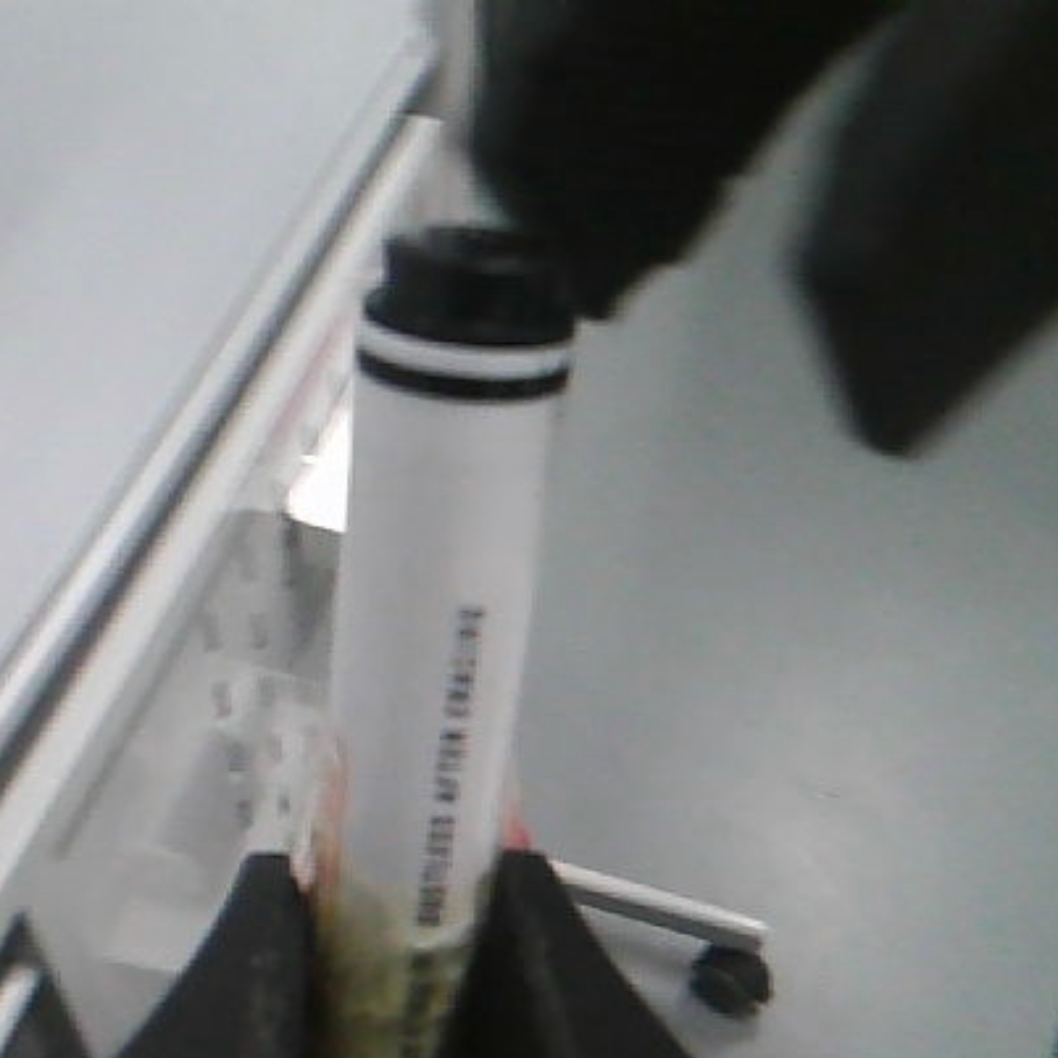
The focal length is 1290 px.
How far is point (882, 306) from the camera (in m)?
0.088
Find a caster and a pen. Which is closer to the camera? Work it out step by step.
Caster: at (727, 980), depth ≈ 105.4 cm
Pen: at (453, 577), depth ≈ 8.7 cm
Compare the depths: 8.7 < 105.4
Answer: pen
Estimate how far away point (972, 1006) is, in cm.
107.9
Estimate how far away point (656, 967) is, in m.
1.105
